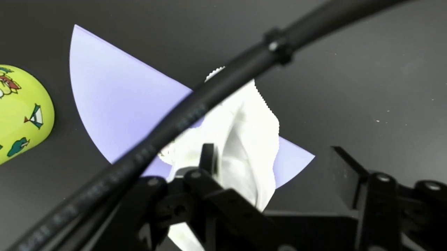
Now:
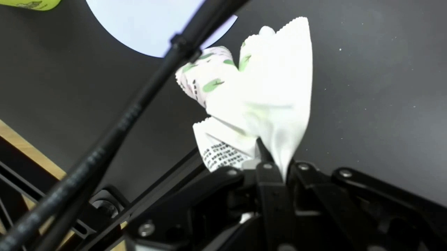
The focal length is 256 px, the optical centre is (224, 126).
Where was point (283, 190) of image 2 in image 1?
on the gripper
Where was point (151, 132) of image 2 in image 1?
out of view
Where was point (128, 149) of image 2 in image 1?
out of view
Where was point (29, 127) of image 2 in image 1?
out of view
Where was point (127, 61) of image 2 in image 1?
hidden
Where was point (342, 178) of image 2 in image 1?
on the gripper
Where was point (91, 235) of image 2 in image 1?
out of view
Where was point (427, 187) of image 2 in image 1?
out of view
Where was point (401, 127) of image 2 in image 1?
out of view
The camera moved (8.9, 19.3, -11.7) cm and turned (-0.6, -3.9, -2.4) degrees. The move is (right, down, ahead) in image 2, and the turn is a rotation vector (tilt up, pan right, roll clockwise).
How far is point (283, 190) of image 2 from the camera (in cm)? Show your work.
Same point in image 1: it moves with the camera, so can't triangulate
Estimated depth ~ 10.1 cm
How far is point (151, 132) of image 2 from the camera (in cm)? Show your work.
Same point in image 1: out of view, so can't triangulate
Estimated depth ~ 44.8 cm
